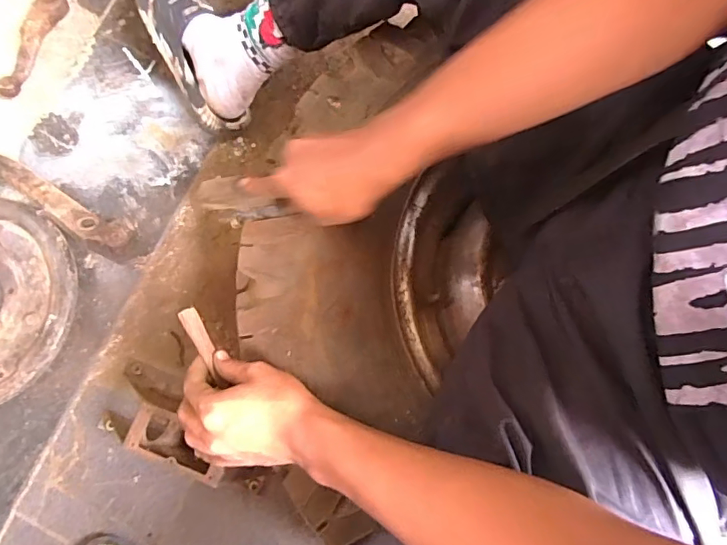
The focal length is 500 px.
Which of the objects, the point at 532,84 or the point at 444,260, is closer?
the point at 532,84

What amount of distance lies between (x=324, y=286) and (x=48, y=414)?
1.474 ft

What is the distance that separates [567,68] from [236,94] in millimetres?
487

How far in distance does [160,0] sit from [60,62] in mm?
232

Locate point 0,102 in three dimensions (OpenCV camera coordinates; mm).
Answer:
(-568, -266, 767)

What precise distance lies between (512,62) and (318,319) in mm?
285

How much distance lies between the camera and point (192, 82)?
2.328 feet

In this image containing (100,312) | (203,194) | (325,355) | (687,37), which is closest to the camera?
(687,37)

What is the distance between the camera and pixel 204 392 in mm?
413

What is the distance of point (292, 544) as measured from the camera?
0.629 metres

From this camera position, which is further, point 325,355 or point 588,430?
point 325,355

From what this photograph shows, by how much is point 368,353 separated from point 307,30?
388mm

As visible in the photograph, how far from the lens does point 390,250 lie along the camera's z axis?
0.551 m

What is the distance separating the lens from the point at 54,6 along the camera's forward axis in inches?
31.20

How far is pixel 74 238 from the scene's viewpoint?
2.224 ft

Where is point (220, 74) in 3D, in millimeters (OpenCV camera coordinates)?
(-194, -268, 676)

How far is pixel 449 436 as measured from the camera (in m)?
0.412

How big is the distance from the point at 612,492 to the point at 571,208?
213 millimetres

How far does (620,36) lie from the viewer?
1.038 ft

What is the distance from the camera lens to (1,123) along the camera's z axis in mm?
757

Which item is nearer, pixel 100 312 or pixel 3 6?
pixel 100 312

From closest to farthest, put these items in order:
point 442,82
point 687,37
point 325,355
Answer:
point 687,37 → point 442,82 → point 325,355

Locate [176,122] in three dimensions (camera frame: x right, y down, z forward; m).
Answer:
(-0.292, -0.233, 0.770)
